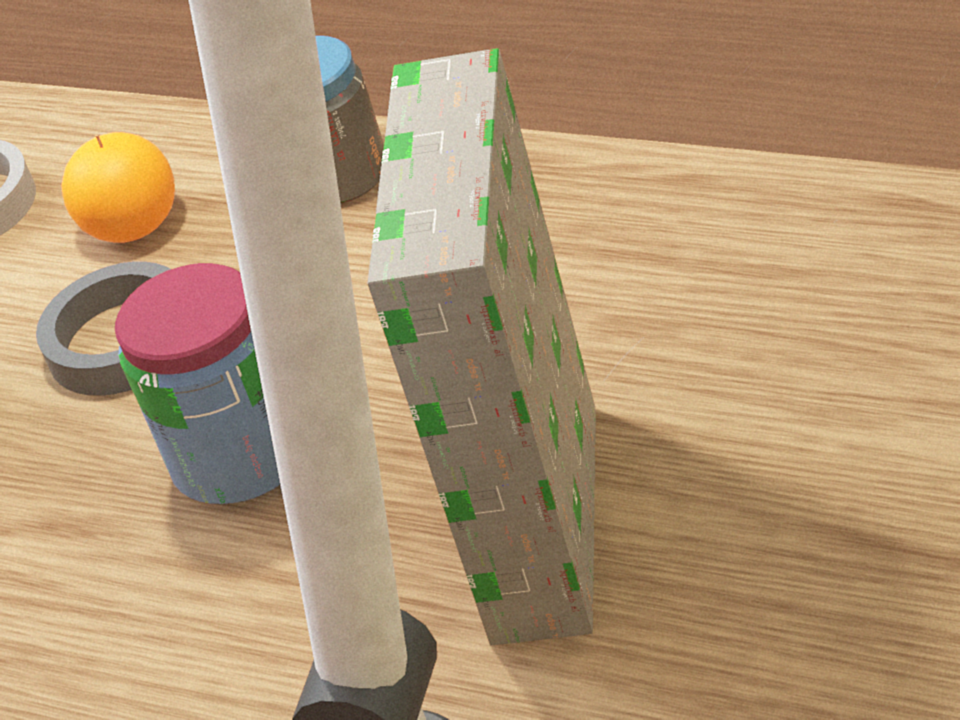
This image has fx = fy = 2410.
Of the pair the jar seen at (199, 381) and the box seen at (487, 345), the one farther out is the jar.
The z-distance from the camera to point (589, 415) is 1.37 m.
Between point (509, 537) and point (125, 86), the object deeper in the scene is point (125, 86).
